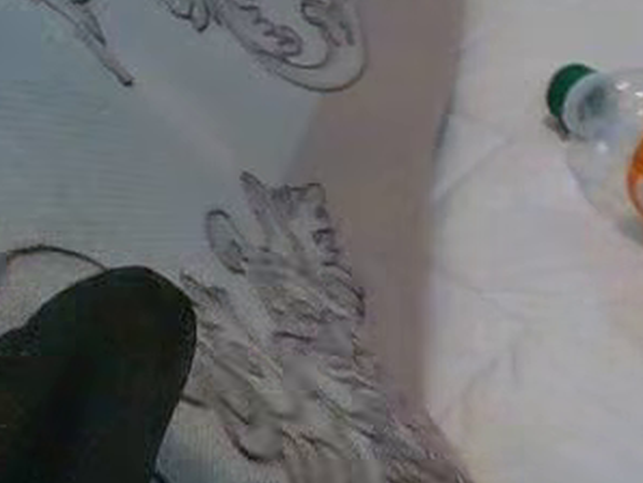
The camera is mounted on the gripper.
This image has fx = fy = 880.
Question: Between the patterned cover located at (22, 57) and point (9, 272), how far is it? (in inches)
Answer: Just about 1.8 in.

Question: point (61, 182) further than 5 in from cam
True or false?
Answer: True

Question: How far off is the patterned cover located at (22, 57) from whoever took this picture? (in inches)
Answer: About 6.2 in.

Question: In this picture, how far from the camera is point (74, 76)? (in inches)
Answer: That's 6.7 in.

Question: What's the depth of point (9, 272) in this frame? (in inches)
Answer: It's roughly 5.2 in from the lens.

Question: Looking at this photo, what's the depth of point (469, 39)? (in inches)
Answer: Close to 20.1 in.

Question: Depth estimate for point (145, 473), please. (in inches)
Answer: It's about 3.6 in away.

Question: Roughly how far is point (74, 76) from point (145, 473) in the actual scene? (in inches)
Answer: My estimate is 4.0 in.

